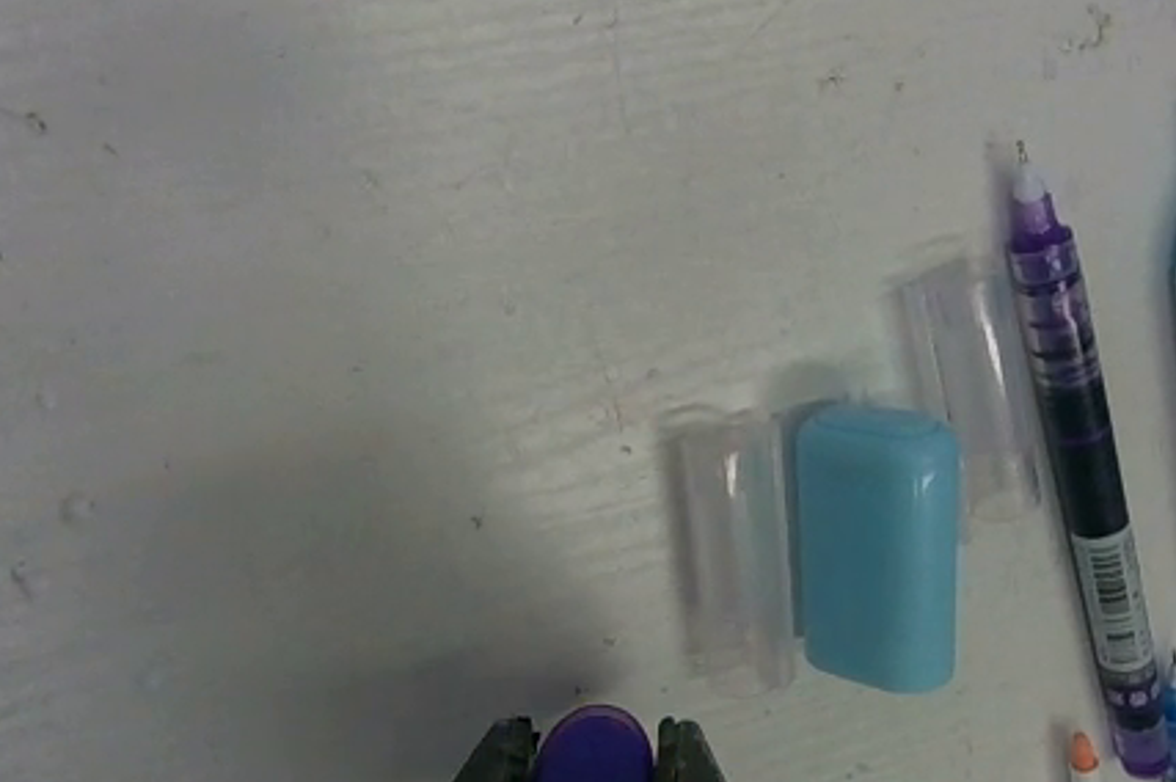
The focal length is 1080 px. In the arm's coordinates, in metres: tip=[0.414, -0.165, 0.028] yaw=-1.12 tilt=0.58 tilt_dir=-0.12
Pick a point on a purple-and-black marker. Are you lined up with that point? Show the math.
Purple-and-black marker: pixel (1053, 309)
Spot straight below the gripper: (589, 685)
Gap right in the image ≈ 0.070 m
Gap up in the image ≈ 0.054 m
Image right, in the arm's axes = (cos(yaw), sin(yaw)) = (cos(-1.12), sin(-1.12)) = (0.436, -0.900)
Image up, in the arm's axes = (-sin(yaw), cos(yaw)) = (0.900, 0.436)
Move = gap right · image right + gap up · image up = 0.070 · (0.436, -0.900) + 0.054 · (0.900, 0.436) = (0.079, -0.039) m
Goal = tip + move = (0.414, -0.165) + (0.079, -0.039) = (0.493, -0.204) m
Length of the move = √(0.079² + (-0.039)²) = 0.088 m
Lined up (within 0.02 m)? 0.088 ≥ 0.02, so no
